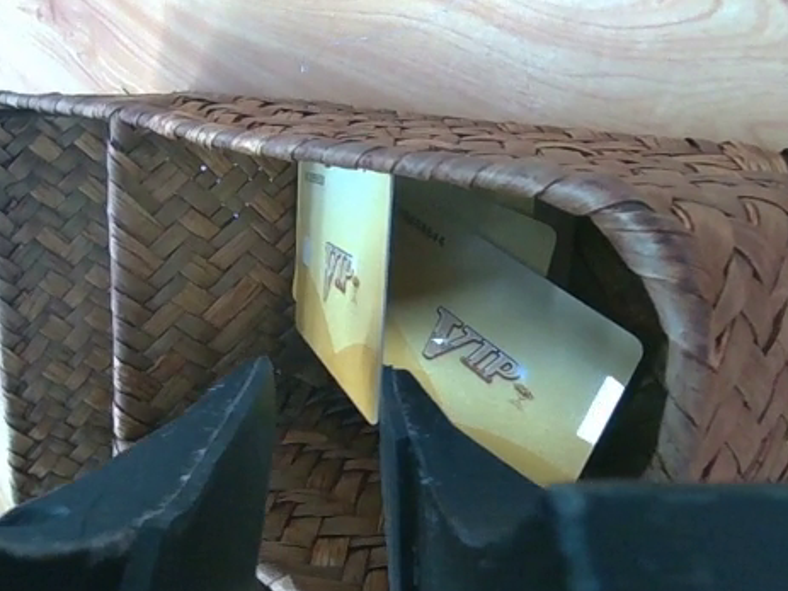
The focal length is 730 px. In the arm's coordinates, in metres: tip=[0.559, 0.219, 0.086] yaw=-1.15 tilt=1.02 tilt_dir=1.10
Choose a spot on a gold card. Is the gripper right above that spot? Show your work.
Gold card: at (523, 361)
Going straight down, the gripper lands at: (464, 341)
Error right in the image ≈ 0.018 m
Error up in the image ≈ -0.002 m
Image right, in the arm's axes = (cos(yaw), sin(yaw)) = (cos(-1.15), sin(-1.15)) = (0.408, -0.913)
Image up, in the arm's axes = (-sin(yaw), cos(yaw)) = (0.913, 0.408)
Move = error right · image right + error up · image up = 0.018 · (0.408, -0.913) + (-0.002) · (0.913, 0.408) = (0.006, -0.017) m
Target = tip + move = (0.559, 0.219) + (0.006, -0.017) = (0.565, 0.202) m
Distance to move = √(0.006² + (-0.017)²) = 0.018 m
Lined up (within 0.02 m)? 0.018 < 0.02, so yes
